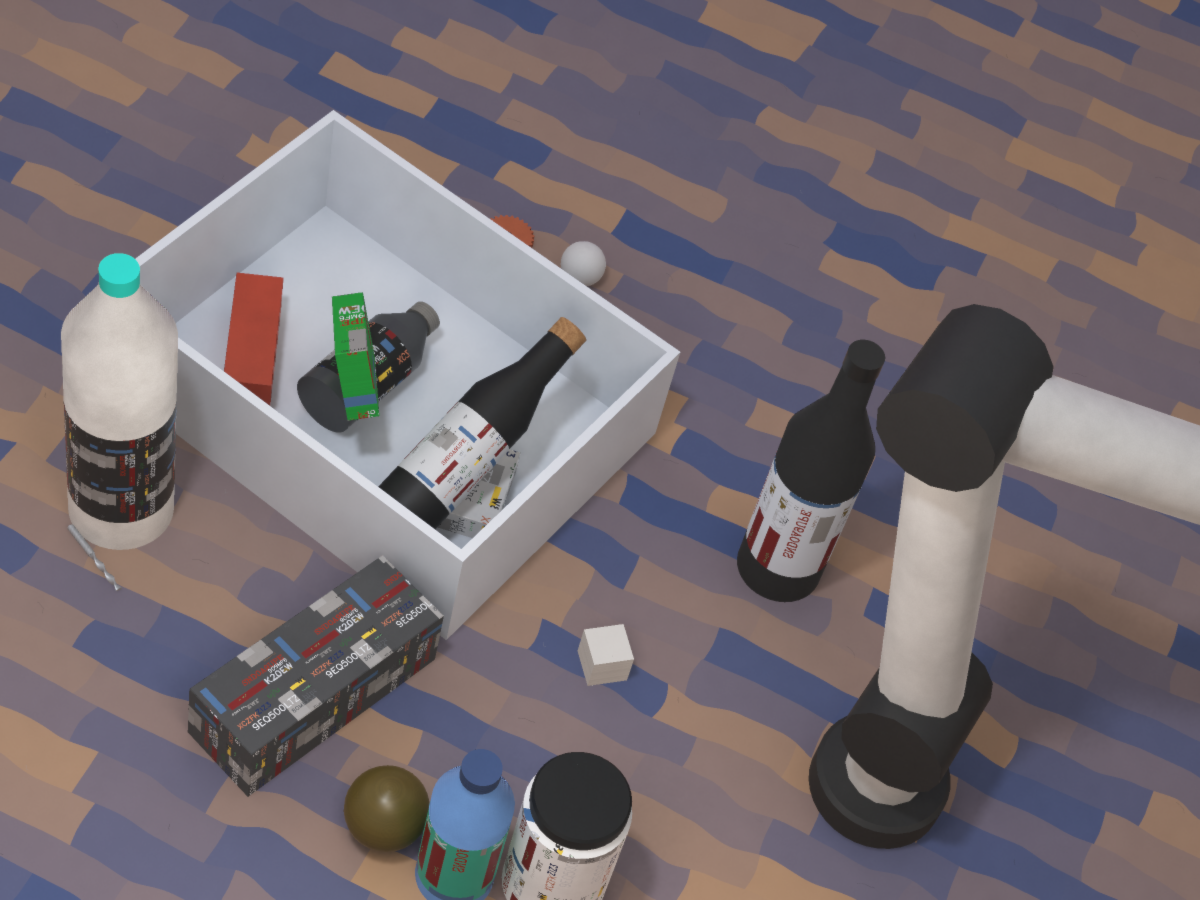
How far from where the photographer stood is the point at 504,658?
6.206 ft

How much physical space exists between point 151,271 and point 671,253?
0.52 metres

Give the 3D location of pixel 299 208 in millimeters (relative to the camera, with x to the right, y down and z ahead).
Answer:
(-281, -226, 2108)

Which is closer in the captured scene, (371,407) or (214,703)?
(214,703)

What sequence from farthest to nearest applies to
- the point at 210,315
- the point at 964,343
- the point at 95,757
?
1. the point at 210,315
2. the point at 95,757
3. the point at 964,343

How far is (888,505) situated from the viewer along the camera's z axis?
205.4cm

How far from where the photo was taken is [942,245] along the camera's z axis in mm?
2259

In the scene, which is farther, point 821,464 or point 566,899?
point 821,464

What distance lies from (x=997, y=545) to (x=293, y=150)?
2.391 feet

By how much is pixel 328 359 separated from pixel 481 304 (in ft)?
0.59

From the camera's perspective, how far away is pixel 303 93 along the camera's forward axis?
223.7 centimetres

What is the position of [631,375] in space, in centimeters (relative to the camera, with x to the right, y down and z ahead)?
(2.8, -6.6, 201.3)

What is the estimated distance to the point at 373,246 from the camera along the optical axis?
2131 millimetres

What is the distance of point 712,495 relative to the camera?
2.03 m

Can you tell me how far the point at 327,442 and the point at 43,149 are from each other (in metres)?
0.43

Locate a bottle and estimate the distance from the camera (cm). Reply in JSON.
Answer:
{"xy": [391, 364], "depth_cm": 198.8}

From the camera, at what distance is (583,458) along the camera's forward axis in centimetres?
190.9

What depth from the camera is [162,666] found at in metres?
1.83
